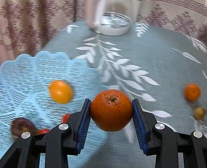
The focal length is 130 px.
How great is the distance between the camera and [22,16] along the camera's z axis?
1.833ft

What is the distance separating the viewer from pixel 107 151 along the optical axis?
17.1cm

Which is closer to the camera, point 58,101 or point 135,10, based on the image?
point 58,101

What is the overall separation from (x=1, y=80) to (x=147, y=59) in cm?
34.7

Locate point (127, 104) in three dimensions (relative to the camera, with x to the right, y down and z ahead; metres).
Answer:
(0.020, 0.018, 0.107)

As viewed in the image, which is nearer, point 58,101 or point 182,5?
point 58,101

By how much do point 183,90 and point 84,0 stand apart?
58.2 centimetres

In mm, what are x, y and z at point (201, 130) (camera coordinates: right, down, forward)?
(193, 100, 192)

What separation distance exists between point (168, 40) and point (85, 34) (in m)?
0.306

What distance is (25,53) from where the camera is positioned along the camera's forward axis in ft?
2.316

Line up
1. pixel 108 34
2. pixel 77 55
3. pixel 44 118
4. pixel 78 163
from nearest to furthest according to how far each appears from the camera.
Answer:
pixel 78 163, pixel 44 118, pixel 77 55, pixel 108 34

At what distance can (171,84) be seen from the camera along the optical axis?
27.6 cm

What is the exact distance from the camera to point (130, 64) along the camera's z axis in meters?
0.311

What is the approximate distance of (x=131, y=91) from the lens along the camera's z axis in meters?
0.256

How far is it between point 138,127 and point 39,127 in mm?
160

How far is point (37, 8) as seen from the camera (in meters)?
0.532

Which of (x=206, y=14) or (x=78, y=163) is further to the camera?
(x=206, y=14)

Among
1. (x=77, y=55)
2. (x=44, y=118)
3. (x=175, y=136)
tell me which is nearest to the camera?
(x=175, y=136)

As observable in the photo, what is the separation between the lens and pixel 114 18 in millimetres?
421

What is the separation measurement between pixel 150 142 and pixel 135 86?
0.204 m

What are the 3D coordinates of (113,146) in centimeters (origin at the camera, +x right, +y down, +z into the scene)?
(1.3, 9.5, 17.8)

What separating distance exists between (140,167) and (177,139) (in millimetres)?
124

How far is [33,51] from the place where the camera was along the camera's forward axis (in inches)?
29.48
